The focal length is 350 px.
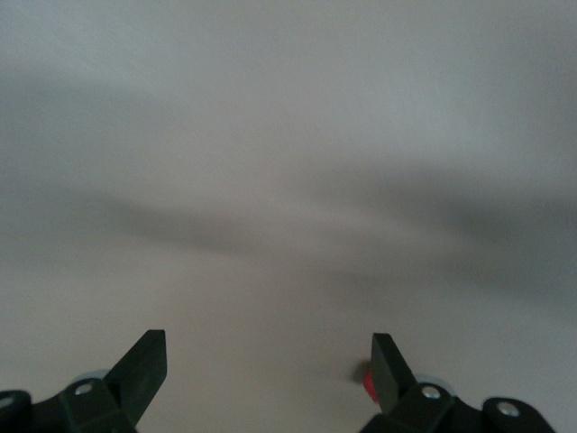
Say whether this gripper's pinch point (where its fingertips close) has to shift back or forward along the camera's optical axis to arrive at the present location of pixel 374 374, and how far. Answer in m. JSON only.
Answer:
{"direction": "back", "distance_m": 0.019}

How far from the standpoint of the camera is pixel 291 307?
0.320 metres

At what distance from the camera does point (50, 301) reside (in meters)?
0.302

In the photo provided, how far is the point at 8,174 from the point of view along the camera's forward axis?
0.881ft

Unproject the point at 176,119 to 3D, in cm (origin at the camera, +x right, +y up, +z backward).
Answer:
(-8.8, 7.7, -26.6)

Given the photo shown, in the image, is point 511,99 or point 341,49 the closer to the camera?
point 341,49

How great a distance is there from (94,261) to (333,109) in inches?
9.23

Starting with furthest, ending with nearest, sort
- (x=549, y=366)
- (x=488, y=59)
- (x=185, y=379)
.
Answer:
(x=549, y=366) > (x=185, y=379) > (x=488, y=59)

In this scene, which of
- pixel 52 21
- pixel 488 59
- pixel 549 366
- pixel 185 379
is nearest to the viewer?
pixel 52 21

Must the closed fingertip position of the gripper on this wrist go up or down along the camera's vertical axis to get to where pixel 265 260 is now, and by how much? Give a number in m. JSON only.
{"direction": "up", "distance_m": 0.028}

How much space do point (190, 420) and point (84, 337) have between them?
13.4 cm

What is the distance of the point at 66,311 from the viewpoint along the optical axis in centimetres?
30.5

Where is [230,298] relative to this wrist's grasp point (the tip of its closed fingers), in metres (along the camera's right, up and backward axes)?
(-0.044, -0.007, -0.149)

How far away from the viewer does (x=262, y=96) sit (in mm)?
266

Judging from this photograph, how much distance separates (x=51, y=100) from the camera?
0.256m

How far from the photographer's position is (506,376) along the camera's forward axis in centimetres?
36.4

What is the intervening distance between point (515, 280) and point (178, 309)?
31.6 cm

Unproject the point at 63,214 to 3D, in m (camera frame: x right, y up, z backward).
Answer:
(-0.184, 0.005, -0.281)

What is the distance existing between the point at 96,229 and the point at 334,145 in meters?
0.207

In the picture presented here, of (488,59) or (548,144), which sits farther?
(548,144)

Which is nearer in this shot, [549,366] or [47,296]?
[47,296]

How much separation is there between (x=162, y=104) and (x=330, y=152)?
0.134 m

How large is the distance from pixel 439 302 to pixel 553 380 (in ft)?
0.561

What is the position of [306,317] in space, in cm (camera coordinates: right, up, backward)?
(1.4, -9.1, -32.5)

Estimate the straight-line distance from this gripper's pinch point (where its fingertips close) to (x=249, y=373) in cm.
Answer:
19.7

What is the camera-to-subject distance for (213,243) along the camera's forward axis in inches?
11.68

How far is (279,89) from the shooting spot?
26.5 cm
